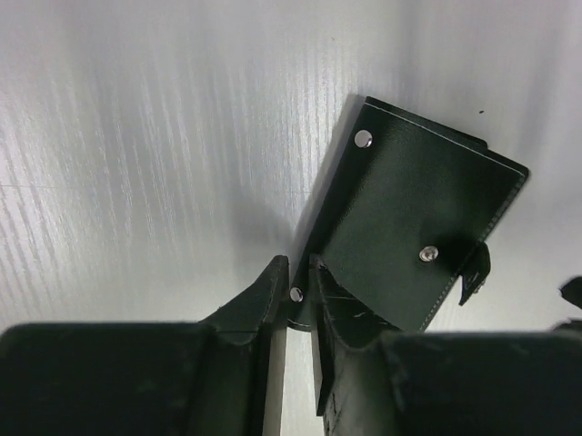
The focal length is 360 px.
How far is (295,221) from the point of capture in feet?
0.507

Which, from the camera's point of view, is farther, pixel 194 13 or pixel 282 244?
pixel 282 244

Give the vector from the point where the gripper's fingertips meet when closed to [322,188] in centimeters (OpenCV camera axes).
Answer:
(1.1, -3.2, 0.4)

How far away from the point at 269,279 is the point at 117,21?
0.094m

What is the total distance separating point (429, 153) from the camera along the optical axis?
5.72 inches

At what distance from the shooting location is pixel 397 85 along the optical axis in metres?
0.147

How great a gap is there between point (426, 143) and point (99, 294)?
0.144m

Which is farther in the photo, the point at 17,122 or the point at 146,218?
the point at 146,218

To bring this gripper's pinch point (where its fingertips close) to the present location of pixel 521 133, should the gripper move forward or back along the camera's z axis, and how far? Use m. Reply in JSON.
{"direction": "forward", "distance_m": 0.028}

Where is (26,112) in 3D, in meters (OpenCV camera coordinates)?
(-0.085, -0.034, 0.110)

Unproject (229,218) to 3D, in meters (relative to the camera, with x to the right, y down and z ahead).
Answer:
(-0.027, 0.000, 0.145)

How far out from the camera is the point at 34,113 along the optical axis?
0.365 feet

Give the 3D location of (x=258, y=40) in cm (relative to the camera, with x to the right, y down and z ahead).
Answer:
(-1.3, -6.3, 12.4)

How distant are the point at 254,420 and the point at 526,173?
15.5 centimetres

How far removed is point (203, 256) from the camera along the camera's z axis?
0.147 metres

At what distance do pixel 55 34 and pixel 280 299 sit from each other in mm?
104

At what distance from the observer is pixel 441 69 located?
15.0cm

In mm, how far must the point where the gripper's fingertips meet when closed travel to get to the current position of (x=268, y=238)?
17

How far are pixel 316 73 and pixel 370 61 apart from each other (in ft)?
0.075

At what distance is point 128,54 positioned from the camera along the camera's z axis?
113 mm

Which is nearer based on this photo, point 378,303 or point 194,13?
point 194,13

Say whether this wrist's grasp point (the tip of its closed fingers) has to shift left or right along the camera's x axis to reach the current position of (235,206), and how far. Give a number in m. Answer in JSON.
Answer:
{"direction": "left", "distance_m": 0.025}

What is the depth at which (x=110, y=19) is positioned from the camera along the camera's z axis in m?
0.109

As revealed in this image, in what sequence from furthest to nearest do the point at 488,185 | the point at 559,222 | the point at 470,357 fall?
the point at 559,222, the point at 488,185, the point at 470,357

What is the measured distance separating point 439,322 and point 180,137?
0.577ft

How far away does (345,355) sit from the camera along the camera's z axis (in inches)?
1.71

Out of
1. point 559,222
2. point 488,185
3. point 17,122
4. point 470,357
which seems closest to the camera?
point 470,357
